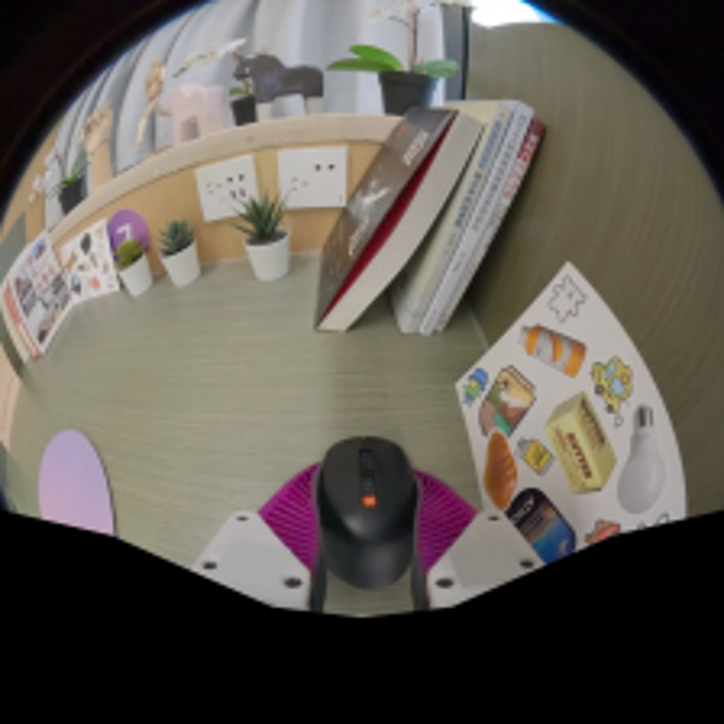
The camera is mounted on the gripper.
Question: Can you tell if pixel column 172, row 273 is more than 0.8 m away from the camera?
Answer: No.

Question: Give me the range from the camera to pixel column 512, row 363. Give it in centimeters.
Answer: 19.2 cm.

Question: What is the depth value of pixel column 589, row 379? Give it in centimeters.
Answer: 12.6 cm.

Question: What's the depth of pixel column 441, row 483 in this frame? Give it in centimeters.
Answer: 13.3 cm.

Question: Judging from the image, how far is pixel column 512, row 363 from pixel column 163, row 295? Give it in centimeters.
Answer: 45.4 cm.

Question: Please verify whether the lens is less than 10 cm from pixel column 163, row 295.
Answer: No.

